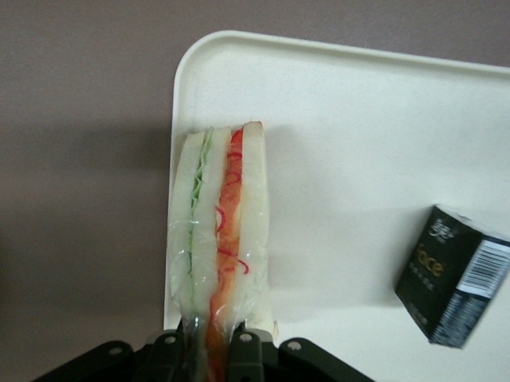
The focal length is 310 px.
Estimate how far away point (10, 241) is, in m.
0.231
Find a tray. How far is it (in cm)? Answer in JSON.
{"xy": [358, 159], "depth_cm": 21.2}
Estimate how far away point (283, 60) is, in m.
0.195
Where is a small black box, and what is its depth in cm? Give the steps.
Location: (457, 287)
Opposite edges: (423, 333), (475, 229)
Apparent size = sqrt((475 - 423)^2 + (333 - 229)^2) = 116 px
Actual size ≈ 7.2 cm
Depth = focal length * actual size / apparent size = 310 * 7.2 / 116 = 19.2 cm
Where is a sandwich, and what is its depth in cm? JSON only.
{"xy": [219, 239], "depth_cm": 14.1}
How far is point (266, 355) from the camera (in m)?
0.110
